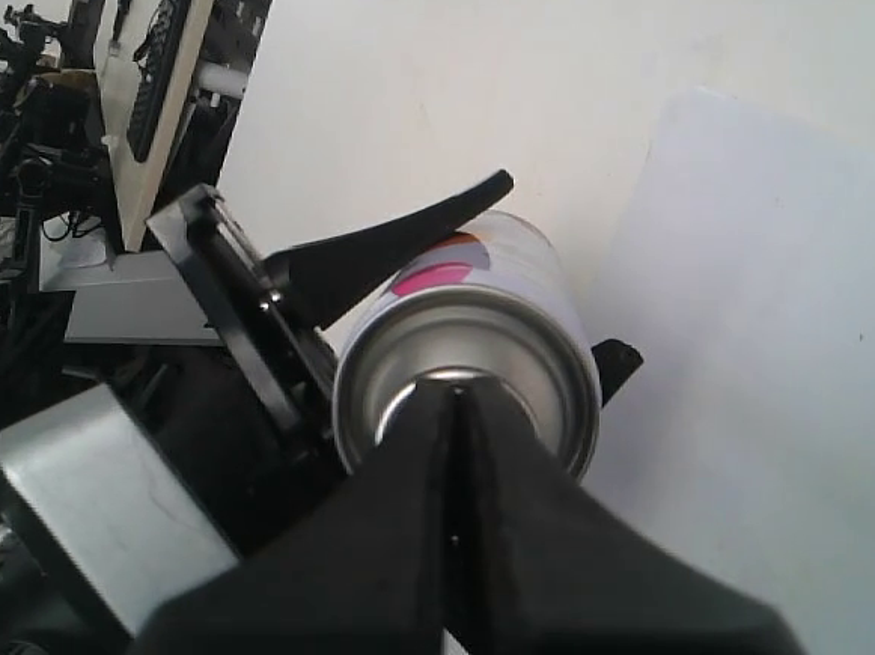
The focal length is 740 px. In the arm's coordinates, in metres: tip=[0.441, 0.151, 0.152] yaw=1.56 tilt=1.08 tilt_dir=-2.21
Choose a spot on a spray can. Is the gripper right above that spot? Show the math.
Spray can: at (487, 316)
Where the gripper would land: (593, 467)
Error right in the image ≈ -0.007 m
Error up in the image ≈ 0.027 m
Image right, in the arm's axes = (cos(yaw), sin(yaw)) = (cos(1.56), sin(1.56)) = (0.011, 1.000)
Image up, in the arm's axes = (-sin(yaw), cos(yaw)) = (-1.000, 0.011)
Move = error right × image right + error up × image up = -0.007 × (0.011, 1.000) + 0.027 × (-1.000, 0.011) = (-0.027, -0.007) m
New position = tip + move = (0.441, 0.151) + (-0.027, -0.007) = (0.414, 0.144) m
Distance to move = √((-0.027)² + (-0.007)²) = 0.028 m
Lined up (within 0.02 m)? 0.028 ≥ 0.02, so no
